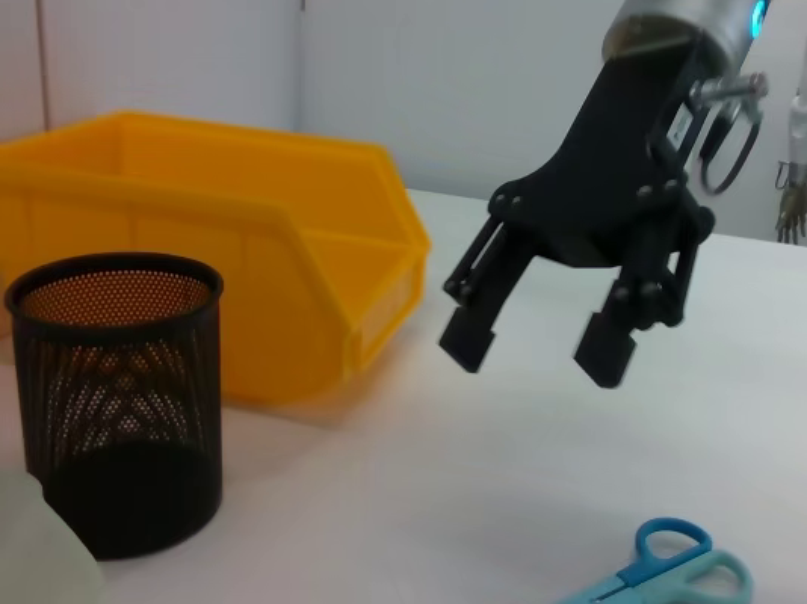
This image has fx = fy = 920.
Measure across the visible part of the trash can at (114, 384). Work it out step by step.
Physical size ~ 12.9 cm
Endpoints: (114, 254), (114, 557)
Size in pixels = 557 - 254 = 303 px
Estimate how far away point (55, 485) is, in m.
0.367
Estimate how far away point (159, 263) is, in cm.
41.6
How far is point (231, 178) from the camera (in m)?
0.593
